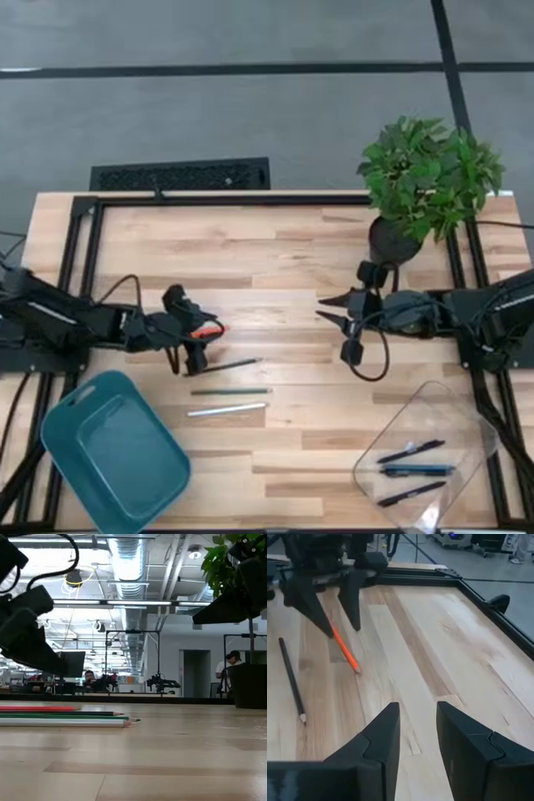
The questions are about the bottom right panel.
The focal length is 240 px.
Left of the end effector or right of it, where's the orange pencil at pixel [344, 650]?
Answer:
Left
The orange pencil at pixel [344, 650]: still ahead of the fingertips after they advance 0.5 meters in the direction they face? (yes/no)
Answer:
No
